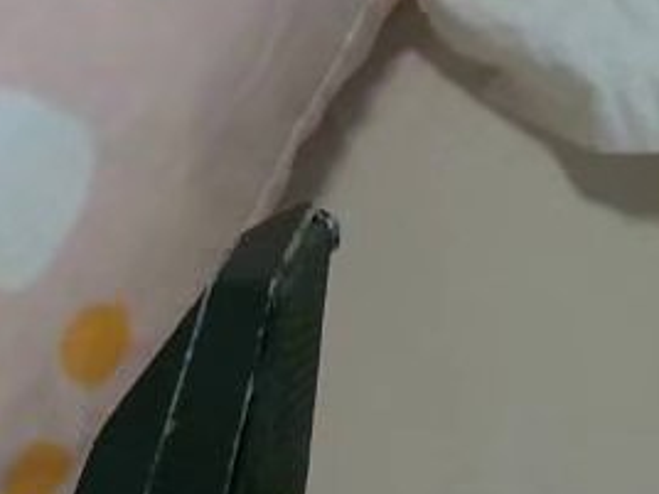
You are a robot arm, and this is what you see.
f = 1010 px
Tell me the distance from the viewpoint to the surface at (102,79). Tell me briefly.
From the lens, the surface at (102,79) is about 8.6 in away.
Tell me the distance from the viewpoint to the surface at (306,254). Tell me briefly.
From the lens, the surface at (306,254) is about 4.0 in away.
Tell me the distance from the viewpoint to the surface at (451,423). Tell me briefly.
From the lens, the surface at (451,423) is about 11.1 in away.
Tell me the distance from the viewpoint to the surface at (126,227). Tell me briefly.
From the lens, the surface at (126,227) is about 8.5 in away.
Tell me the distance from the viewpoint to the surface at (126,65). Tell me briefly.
From the lens, the surface at (126,65) is about 8.6 in away.
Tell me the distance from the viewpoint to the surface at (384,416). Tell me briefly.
From the lens, the surface at (384,416) is about 11.2 in away.
